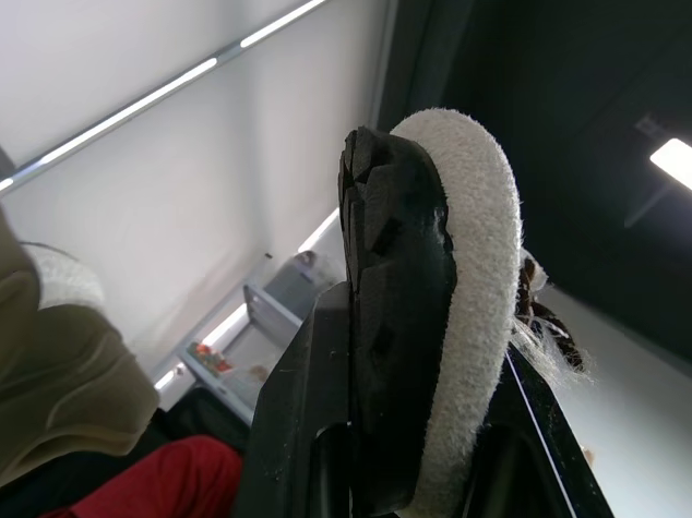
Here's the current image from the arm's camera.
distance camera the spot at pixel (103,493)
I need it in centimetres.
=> 81.2 cm
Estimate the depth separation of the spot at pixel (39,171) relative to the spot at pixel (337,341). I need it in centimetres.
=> 89.3 cm
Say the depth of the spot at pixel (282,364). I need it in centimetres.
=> 6.9 cm
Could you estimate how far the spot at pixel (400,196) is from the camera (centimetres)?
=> 6.5 cm
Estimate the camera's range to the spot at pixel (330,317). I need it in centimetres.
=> 7.5 cm
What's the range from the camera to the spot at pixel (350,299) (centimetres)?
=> 7.9 cm
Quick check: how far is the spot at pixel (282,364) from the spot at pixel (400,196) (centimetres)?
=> 3.2 cm
